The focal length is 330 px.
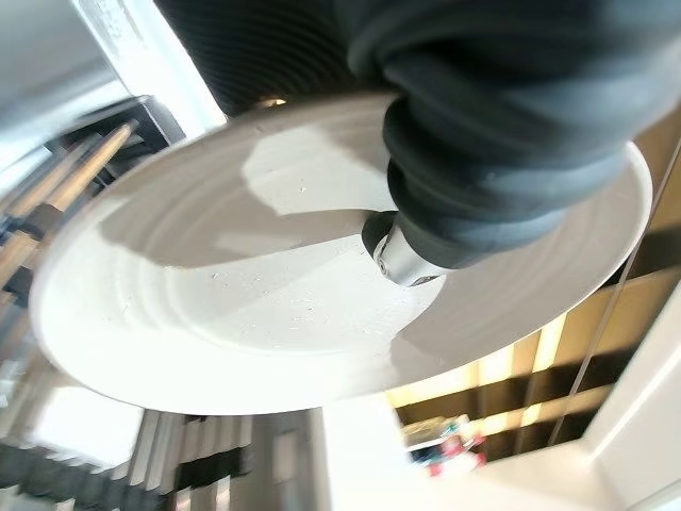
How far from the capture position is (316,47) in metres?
0.078

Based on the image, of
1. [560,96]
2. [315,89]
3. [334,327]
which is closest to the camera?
[560,96]

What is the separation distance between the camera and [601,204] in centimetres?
12.1

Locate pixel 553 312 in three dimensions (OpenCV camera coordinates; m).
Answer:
(0.110, 0.020, 0.179)

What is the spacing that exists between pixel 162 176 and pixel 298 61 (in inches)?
1.68

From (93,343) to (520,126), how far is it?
0.147 meters

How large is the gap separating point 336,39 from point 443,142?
0.117 ft

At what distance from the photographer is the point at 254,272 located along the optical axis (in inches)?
5.52

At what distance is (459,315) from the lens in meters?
0.200

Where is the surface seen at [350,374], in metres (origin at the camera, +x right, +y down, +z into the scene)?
(0.002, 0.068, 0.227)

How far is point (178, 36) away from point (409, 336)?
187 millimetres

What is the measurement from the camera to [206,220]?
100 mm

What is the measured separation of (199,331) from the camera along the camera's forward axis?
0.167 m

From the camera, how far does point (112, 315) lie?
0.122m

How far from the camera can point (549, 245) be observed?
151mm

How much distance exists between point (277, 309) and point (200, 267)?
0.053m

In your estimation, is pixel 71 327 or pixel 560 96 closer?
pixel 560 96

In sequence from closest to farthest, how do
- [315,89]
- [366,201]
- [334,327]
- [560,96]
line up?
[560,96] < [315,89] < [366,201] < [334,327]

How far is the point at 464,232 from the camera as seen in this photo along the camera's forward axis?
73mm

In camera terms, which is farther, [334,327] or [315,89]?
[334,327]

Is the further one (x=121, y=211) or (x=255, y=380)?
(x=255, y=380)

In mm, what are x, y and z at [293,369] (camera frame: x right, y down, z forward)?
(-36, 62, 217)

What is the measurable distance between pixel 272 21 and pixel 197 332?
13.9 cm
